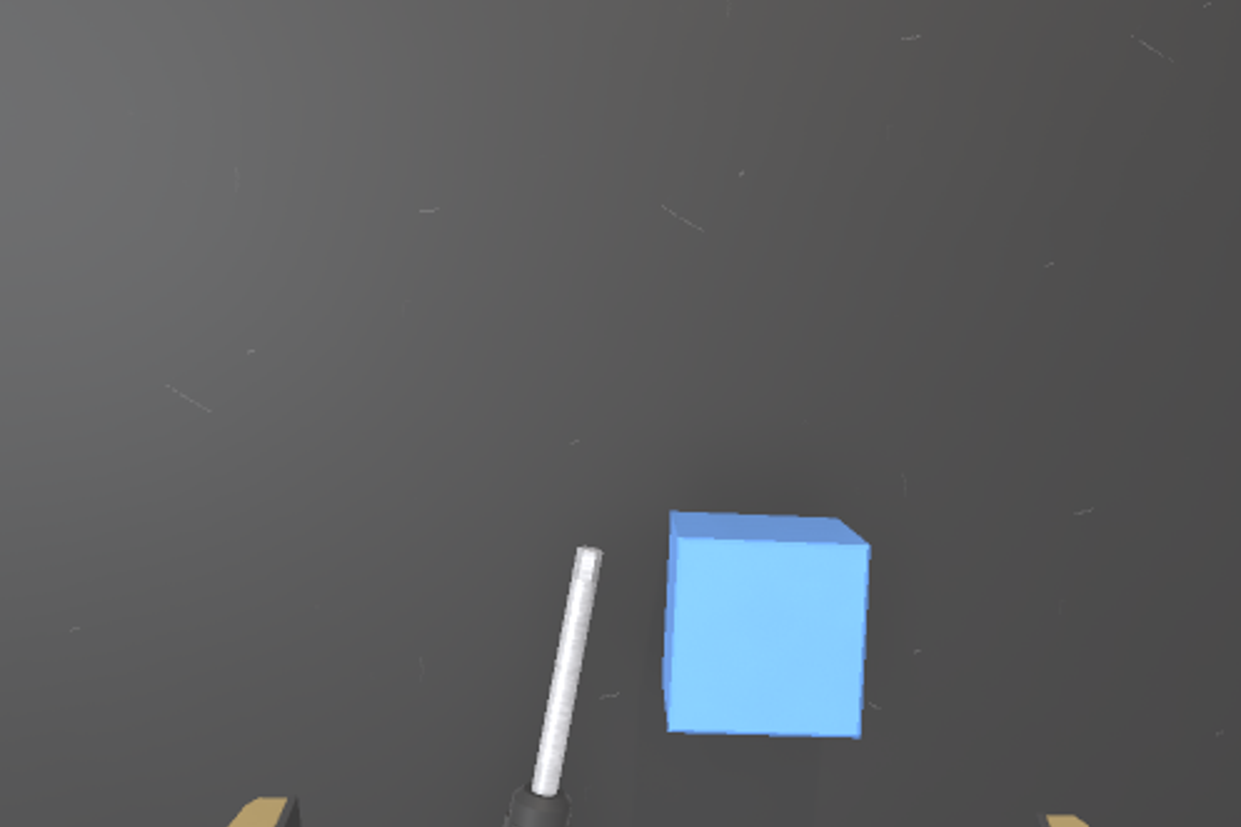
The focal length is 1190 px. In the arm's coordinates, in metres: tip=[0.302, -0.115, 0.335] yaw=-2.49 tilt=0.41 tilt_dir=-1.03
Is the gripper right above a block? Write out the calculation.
Block: pixel (765, 625)
Spot straight below the gripper: (637, 492)
Error right in the picture: about 0.039 m
Error up in the picture: about -0.031 m
Picture right, in the arm's axes = (cos(yaw), sin(yaw)) = (cos(-2.49), sin(-2.49)) = (-0.795, -0.606)
Picture up, in the arm's axes = (-sin(yaw), cos(yaw)) = (0.606, -0.795)
Move = error right * picture right + error up * picture up = 0.039 * (-0.795, -0.606) + (-0.031) * (0.606, -0.795) = (-0.050, 0.001) m
New position = tip + move = (0.302, -0.115) + (-0.050, 0.001) = (0.252, -0.114) m
Distance to move = sqrt((-0.050)^2 + 0.001^2) = 0.050 m
Lined up (within 0.02 m)? 0.050 >= 0.02, so no
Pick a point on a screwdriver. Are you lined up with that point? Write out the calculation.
Screwdriver: pixel (543, 798)
Spot straight below the gripper: (637, 492)
Error right in the picture: about -0.027 m
Error up in the picture: about -0.099 m
Picture right, in the arm's axes = (cos(yaw), sin(yaw)) = (cos(-2.49), sin(-2.49)) = (-0.795, -0.606)
Picture up, in the arm's axes = (-sin(yaw), cos(yaw)) = (0.606, -0.795)
Move = error right * picture right + error up * picture up = -0.027 * (-0.795, -0.606) + (-0.099) * (0.606, -0.795) = (-0.039, 0.095) m
New position = tip + move = (0.302, -0.115) + (-0.039, 0.095) = (0.263, -0.020) m
Distance to move = sqrt((-0.039)^2 + 0.095^2) = 0.103 m
Lined up (within 0.02 m)? 0.103 >= 0.02, so no
